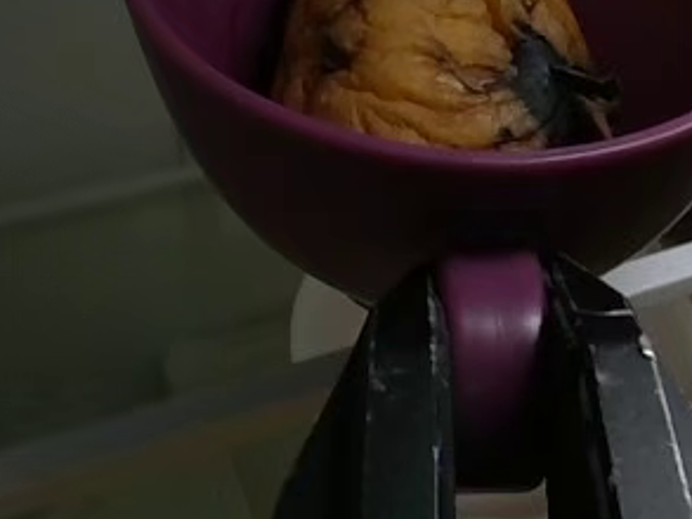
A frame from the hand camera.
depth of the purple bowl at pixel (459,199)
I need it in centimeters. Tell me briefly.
The distance from the camera to the purple bowl at pixel (459,199) is 10.2 cm.
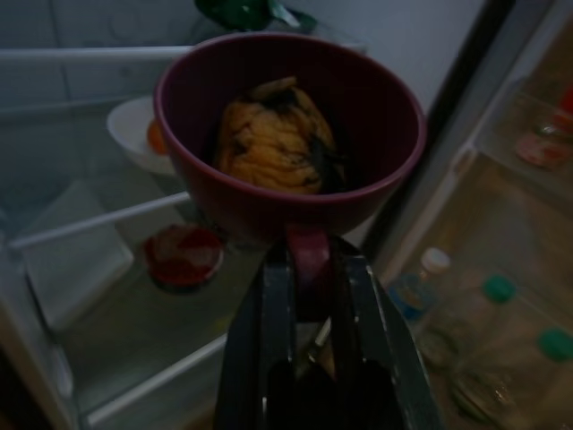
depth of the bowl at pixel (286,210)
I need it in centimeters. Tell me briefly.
The distance from the camera to the bowl at pixel (286,210) is 10.1 cm.
